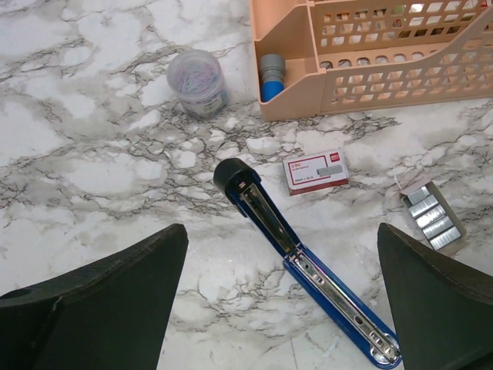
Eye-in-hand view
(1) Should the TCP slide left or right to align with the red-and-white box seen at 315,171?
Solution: Right
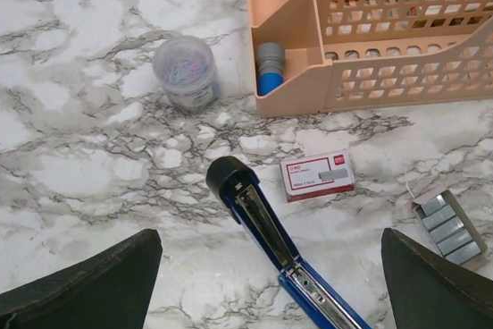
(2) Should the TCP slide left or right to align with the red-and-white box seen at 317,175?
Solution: Right
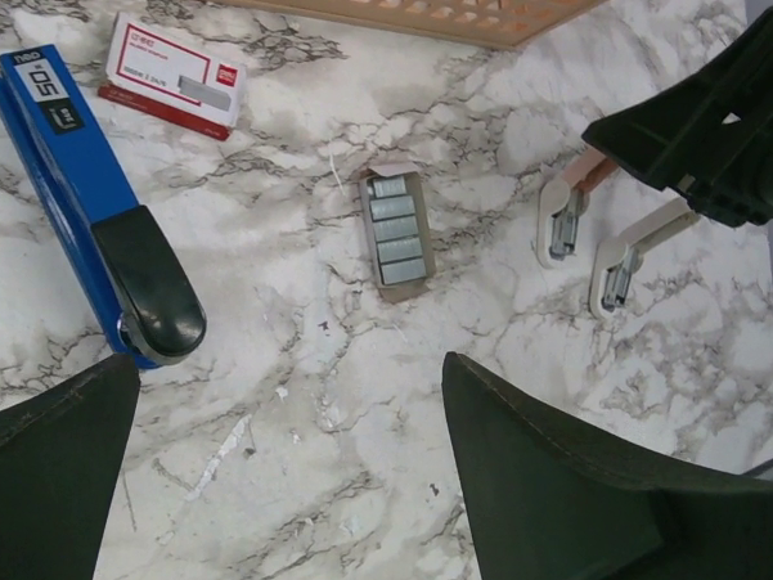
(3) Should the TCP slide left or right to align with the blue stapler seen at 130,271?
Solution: Left
